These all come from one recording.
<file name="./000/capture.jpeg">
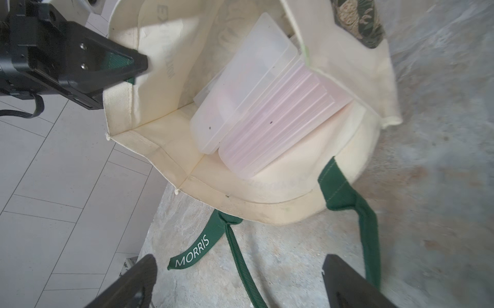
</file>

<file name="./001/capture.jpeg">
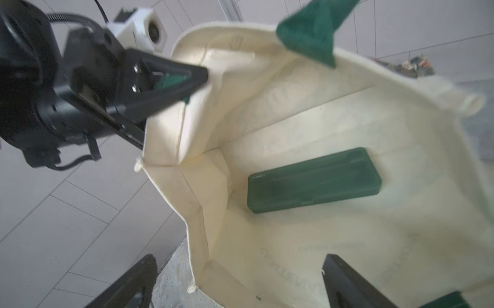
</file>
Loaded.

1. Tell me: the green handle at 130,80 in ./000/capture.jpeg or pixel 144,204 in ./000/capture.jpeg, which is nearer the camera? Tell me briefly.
Should be the green handle at 130,80 in ./000/capture.jpeg.
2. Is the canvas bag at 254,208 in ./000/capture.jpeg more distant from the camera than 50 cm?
no
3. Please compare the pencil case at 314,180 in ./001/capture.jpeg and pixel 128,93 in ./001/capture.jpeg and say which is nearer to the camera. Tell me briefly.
I'd say pixel 128,93 in ./001/capture.jpeg.
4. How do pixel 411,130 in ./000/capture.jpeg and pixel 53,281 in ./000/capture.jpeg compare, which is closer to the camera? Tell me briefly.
It's pixel 411,130 in ./000/capture.jpeg.
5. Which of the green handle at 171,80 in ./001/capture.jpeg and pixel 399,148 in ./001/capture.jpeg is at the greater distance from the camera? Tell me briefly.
The more distant is pixel 399,148 in ./001/capture.jpeg.
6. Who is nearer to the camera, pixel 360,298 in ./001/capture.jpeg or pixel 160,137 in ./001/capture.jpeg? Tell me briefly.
Looks like pixel 360,298 in ./001/capture.jpeg.
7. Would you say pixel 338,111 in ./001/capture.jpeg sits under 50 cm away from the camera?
yes
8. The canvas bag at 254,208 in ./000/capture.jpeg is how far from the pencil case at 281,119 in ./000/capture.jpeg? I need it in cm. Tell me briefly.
About 12.5 cm, straight-line.
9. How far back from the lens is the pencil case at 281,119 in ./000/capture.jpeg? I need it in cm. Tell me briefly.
23.3 cm.
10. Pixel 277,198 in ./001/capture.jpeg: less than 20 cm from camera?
no
